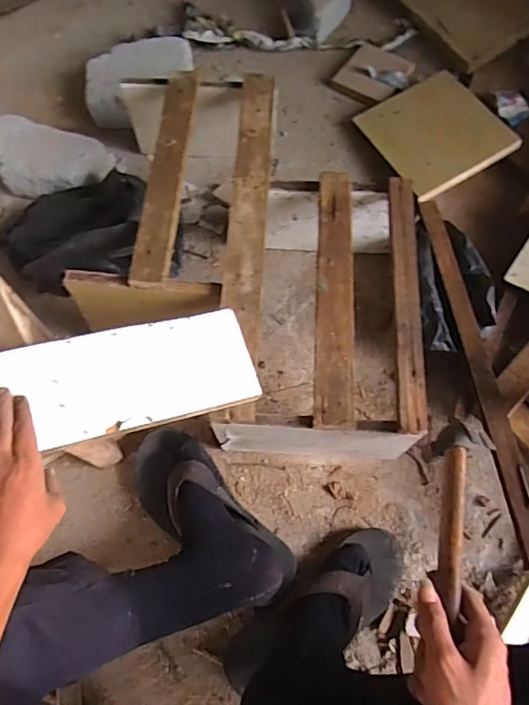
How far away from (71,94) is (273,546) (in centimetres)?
91.8

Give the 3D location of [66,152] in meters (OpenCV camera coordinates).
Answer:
(-0.331, -0.334, 0.866)

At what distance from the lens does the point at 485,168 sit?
2.861 feet

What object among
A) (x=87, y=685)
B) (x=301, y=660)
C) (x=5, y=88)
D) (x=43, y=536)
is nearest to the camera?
(x=43, y=536)

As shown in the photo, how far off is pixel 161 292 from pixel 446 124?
0.576m

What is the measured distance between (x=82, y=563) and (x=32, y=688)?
0.468 ft

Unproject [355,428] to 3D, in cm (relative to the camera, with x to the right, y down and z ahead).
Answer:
(10.3, 8.6, 58.9)

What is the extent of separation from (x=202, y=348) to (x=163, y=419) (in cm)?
9.6

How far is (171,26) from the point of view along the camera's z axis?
105.0cm

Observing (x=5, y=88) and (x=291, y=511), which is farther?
(x=5, y=88)

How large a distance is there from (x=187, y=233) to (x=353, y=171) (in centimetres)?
31.0

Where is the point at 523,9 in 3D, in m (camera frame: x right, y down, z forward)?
(0.521, -0.691, 1.047)

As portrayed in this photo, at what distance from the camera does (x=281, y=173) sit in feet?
3.097

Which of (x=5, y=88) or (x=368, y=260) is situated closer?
(x=368, y=260)

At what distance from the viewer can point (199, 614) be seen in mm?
559

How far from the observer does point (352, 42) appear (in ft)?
3.453

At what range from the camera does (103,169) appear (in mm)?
910

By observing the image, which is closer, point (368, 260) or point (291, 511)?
point (291, 511)

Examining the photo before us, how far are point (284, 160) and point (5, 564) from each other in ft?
2.573

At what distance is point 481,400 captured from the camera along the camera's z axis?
69.7cm

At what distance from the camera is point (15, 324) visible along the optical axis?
0.598 metres

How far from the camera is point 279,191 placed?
752mm

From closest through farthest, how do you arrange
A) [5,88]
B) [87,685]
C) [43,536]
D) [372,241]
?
[43,536]
[87,685]
[372,241]
[5,88]
